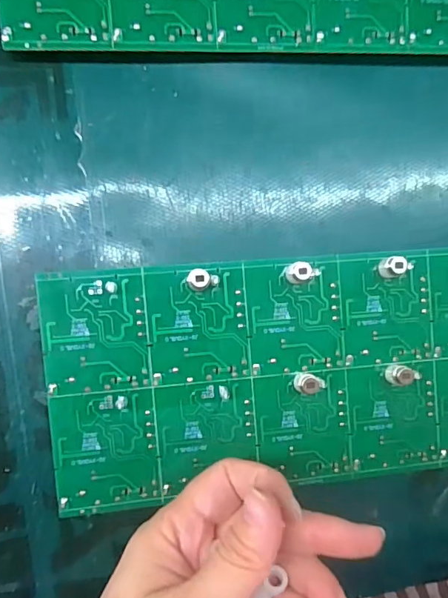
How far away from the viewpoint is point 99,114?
22.1 centimetres

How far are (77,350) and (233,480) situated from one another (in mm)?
88

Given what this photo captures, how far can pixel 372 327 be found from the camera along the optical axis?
0.225 meters

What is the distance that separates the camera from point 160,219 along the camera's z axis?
0.733 ft

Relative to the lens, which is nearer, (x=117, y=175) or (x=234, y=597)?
(x=234, y=597)

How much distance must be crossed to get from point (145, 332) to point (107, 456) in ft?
0.191

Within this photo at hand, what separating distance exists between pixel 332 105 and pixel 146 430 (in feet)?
0.580

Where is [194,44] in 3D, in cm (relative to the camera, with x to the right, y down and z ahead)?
(-1.3, -11.3, 22.1)

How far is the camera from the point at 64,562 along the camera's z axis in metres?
0.210

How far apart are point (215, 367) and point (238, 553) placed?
0.082m

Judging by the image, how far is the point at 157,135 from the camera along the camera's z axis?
22.4cm

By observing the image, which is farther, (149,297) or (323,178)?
(323,178)

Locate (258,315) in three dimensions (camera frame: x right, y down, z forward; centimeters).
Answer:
(1.6, 0.8, 21.8)

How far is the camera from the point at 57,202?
217 millimetres

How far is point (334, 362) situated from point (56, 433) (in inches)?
5.16

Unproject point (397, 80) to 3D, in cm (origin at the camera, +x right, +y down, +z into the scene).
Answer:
(8.5, -10.6, 23.8)

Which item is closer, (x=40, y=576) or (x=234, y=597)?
(x=234, y=597)

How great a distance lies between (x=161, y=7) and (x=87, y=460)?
0.203 m

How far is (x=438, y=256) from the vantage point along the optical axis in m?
0.231

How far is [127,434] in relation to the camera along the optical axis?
20.8cm

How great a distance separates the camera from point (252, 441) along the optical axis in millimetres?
214
